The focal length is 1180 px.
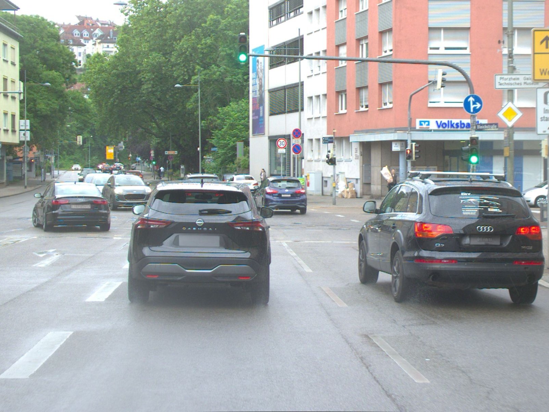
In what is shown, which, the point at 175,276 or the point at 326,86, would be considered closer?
the point at 175,276

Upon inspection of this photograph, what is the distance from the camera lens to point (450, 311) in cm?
1556

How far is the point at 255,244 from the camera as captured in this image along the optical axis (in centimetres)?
1423

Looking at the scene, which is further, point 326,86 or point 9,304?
point 326,86

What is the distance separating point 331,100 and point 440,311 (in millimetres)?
59990

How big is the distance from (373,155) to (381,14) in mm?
8062

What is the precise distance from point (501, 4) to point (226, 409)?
5483cm

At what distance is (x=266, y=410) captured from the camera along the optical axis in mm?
8373

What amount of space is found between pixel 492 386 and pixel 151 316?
567 centimetres

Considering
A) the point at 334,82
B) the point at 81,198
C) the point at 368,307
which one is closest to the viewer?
the point at 368,307

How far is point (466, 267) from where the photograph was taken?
48.9 ft

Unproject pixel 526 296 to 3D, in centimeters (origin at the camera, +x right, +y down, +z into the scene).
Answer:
(346, 123, 1608)

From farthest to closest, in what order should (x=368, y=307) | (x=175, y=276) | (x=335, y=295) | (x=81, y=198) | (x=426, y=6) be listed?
(x=426, y=6), (x=81, y=198), (x=335, y=295), (x=368, y=307), (x=175, y=276)

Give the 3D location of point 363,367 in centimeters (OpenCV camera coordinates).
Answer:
(78, 141, 1033)

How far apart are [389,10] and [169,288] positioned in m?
50.4

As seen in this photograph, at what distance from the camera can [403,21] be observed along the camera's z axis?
60483mm

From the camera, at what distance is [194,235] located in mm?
14159

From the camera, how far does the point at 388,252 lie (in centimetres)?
1765

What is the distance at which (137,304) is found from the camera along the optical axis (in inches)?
565

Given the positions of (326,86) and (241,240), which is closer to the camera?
(241,240)

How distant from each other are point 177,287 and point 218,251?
2.30 ft

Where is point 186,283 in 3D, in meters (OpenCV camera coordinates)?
(-1.07, 0.93, 14.23)

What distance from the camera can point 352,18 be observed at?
2754 inches
